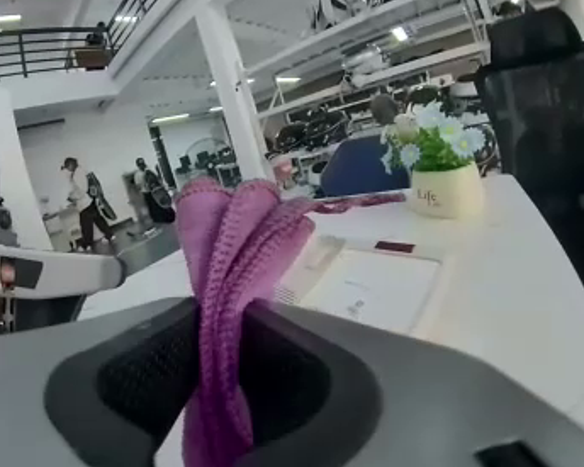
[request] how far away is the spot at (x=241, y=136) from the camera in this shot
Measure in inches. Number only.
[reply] 87.5
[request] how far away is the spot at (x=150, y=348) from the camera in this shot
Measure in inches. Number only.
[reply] 2.8
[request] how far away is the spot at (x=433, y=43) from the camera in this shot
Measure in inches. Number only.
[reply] 178.6
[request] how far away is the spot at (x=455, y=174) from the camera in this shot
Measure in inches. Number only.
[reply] 15.3
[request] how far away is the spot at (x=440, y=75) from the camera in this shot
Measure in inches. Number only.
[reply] 190.7
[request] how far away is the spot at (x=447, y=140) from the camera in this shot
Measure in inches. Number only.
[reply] 13.7
